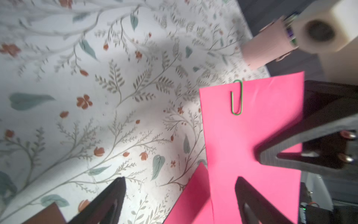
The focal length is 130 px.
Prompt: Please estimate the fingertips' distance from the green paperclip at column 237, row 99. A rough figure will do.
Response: about 8cm

